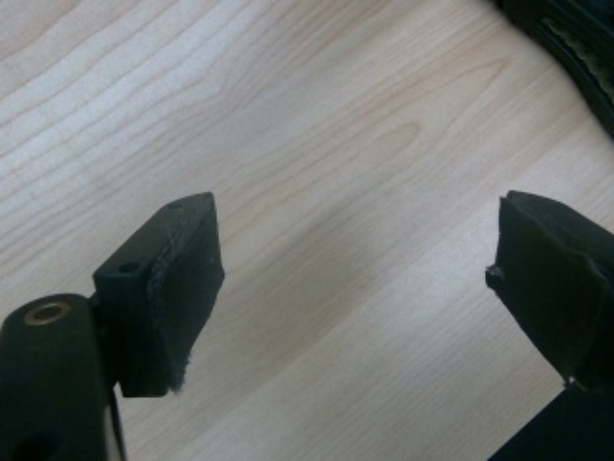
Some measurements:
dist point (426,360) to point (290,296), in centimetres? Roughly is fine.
6 cm.
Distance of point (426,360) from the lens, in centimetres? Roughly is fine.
17 cm.
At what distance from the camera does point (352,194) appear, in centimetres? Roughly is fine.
17 cm.
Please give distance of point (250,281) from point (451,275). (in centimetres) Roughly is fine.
8 cm.
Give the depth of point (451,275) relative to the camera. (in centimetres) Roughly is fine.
17 cm.
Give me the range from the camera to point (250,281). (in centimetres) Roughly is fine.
16 cm.
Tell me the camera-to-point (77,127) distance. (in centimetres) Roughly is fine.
16 cm.
